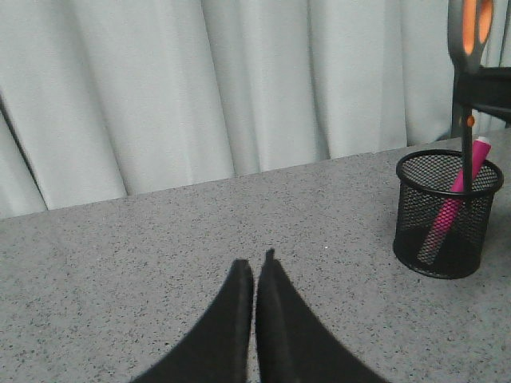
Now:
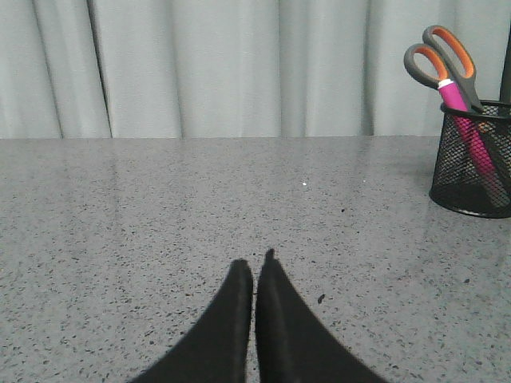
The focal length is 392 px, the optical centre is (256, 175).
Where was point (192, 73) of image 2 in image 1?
[125, 122]
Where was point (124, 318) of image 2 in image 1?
out of view
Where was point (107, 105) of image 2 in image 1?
[33, 175]
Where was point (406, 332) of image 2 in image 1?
out of view
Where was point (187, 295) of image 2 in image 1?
out of view
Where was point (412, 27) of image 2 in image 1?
[358, 45]
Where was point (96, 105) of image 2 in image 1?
[20, 179]
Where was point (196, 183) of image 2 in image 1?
[145, 281]
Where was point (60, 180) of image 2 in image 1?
out of view
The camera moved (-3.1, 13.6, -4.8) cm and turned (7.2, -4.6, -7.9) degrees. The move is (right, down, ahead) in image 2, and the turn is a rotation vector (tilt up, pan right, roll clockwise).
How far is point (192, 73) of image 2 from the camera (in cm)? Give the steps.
Same point in image 1: (125, 122)
Lens distortion: small
Corrected for the turn = (125, 122) rotated by (-7.2, 4.6, 7.9) degrees = (165, 157)
Shift in y = 157 - 73 = 84 px
Pixels from centre = 157 - 175 = -18 px
Depth = (focal length · move down - pixels from centre · move ahead) / shift = (392 · 13.6 - (-18) · (-4.8)) / 84 = (5331.2 - 86.4) / 84 = 5244.8 / 84 = 62.4 cm
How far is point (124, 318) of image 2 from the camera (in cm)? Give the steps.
Same point in image 1: out of view, so can't triangulate
Depth ≈ 24.1 cm
